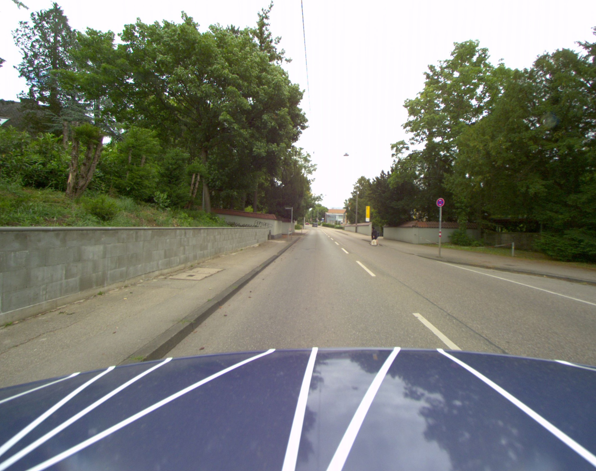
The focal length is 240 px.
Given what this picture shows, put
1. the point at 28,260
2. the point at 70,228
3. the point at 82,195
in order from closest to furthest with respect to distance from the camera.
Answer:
1. the point at 28,260
2. the point at 70,228
3. the point at 82,195

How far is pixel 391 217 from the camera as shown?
2408 cm

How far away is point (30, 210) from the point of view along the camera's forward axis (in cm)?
574

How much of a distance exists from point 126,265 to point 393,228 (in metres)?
25.2

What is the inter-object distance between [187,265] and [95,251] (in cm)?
316

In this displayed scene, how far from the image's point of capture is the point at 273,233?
22505 mm

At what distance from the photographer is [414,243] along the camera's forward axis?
20396mm

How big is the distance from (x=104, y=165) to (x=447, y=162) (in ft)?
84.6

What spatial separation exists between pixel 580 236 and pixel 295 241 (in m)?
17.8

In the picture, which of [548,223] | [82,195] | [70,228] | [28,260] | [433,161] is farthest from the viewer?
[433,161]

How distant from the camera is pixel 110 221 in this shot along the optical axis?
6.74m

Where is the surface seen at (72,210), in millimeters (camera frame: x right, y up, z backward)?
(-5377, 605, -6255)

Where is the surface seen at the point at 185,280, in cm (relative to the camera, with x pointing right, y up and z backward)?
(-288, -117, -661)

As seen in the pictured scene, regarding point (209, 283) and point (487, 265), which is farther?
point (487, 265)

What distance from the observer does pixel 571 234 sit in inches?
384

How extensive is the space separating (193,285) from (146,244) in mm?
1426

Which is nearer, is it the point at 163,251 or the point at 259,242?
the point at 163,251

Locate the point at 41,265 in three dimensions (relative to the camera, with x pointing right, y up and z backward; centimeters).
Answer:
(-363, -42, -378)

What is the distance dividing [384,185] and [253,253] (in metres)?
17.3

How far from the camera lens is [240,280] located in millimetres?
6921

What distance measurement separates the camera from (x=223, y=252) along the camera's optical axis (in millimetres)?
10687

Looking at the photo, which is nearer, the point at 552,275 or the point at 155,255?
the point at 155,255

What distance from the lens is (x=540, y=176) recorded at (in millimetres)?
10510
